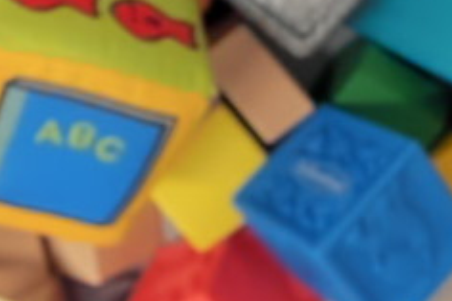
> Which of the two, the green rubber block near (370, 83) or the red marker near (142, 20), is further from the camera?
green rubber block
